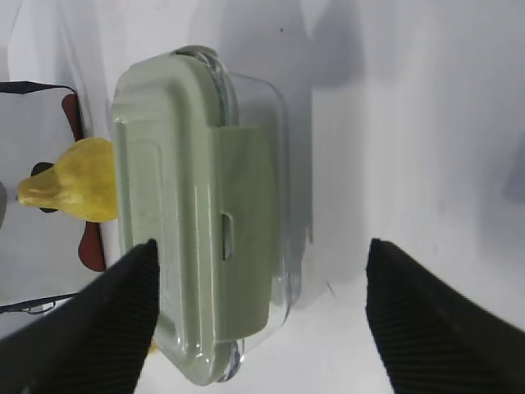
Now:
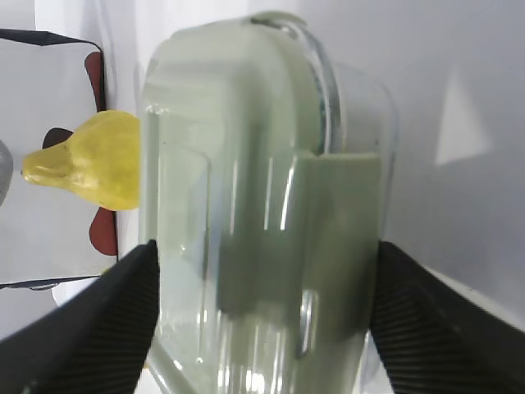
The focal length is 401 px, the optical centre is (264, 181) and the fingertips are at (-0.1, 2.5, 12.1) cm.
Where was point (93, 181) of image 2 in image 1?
[78, 196]
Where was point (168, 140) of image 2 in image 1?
[132, 141]
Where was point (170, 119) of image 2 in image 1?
[131, 125]
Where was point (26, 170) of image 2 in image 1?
[21, 194]
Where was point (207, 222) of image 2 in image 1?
[162, 187]
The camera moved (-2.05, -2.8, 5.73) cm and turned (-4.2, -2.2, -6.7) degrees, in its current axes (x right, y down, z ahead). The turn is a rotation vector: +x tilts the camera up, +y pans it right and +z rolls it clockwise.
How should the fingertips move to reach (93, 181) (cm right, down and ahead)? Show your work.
Match in image 1: (78, 196)
Lens distortion: small
Corrected for the turn = (78, 196) rotated by (4.2, 2.2, 6.7) degrees = (97, 146)
Parallax in y = 146 - 181 = -35 px
Pixels from centre = 146 - 181 = -35 px
Depth = (focal length * move down - pixels from centre * move ahead) / parallax = (401 * (-2.8) - (-35) * 5.73) / (-35) = (-1122.8 - (-200.55)) / (-35) = -922.25 / (-35) = 26.4 cm
Right of the camera = (x - centre x) * depth / focal length = (93 - 264) * 26.4 / 401 = -11.3 cm
Down from the camera = (y - centre y) * depth / focal length = (181 - 181) * 26.4 / 401 = 0.0 cm
Offset = (right, down, depth) - fingertips = (-11.3, 0.0, 26.4) - (-0.1, 2.5, 12.1) = (-11.2, -2.5, 14.3) cm
Is that point where the fingertips would close? no
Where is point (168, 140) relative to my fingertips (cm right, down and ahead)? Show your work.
Match in image 1: (132, 141)
Lens distortion: small
Corrected for the turn = (132, 141) rotated by (4.2, 2.2, 6.7) degrees = (155, 97)
Parallax in y = 97 - 140 = -43 px
Pixels from centre = 97 - 181 = -84 px
Depth = (focal length * move down - pixels from centre * move ahead) / parallax = (401 * (-2.8) - (-84) * 5.73) / (-43) = (-1122.8 - (-481.32)) / (-43) = -641.48 / (-43) = 14.9 cm
Right of the camera = (x - centre x) * depth / focal length = (168 - 264) * 14.9 / 401 = -3.6 cm
Down from the camera = (y - centre y) * depth / focal length = (140 - 181) * 14.9 / 401 = -1.5 cm
Offset = (right, down, depth) - fingertips = (-3.6, -1.5, 14.9) - (-0.1, 2.5, 12.1) = (-3.5, -4.0, 2.8) cm
Is that point where the fingertips would close? no
